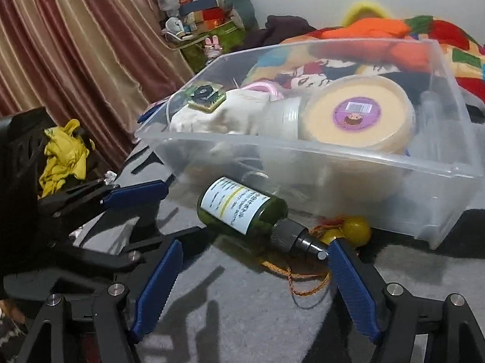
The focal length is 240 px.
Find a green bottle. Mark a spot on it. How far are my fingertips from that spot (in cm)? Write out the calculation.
Where the fingertips would meet: pixel (255, 246), depth ≈ 12.9 cm
Green bottle: pixel (243, 213), depth ≈ 14.1 cm
Forward = object depth - fingertip depth = 14.1 - 12.9 = 1.2 cm
Right of the fingertips ≈ -0.7 cm
Down from the fingertips ≈ -1.7 cm
Straight-line distance = sqrt(forward^2 + right^2 + down^2) = sqrt(1.2^2 + (-0.7)^2 + (-1.7)^2) = 2.2 cm
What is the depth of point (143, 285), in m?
0.074
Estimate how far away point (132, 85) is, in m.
1.526
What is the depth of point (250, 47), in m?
0.858
